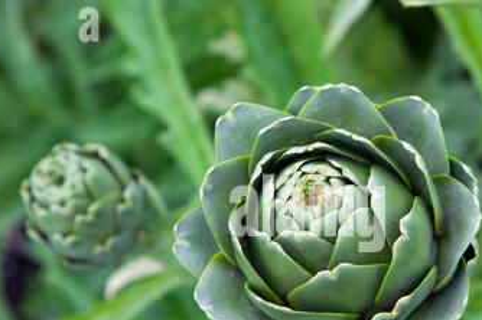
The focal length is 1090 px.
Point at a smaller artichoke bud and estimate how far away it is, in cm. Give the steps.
Position in the image: (84, 203)
Edges: (35, 166), (136, 241)
Size in pixels = sqrt((136 - 35)**2 + (241 - 166)**2) = 126 px
True size ~ 5.2 cm
Depth = focal length * true size / size in pixels = 1090 * 5.2 / 126 = 45.0 cm
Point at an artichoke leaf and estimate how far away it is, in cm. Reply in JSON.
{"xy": [302, 316], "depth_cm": 37.0}
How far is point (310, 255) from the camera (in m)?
0.374
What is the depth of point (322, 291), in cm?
36.9
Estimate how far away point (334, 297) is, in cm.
37.1
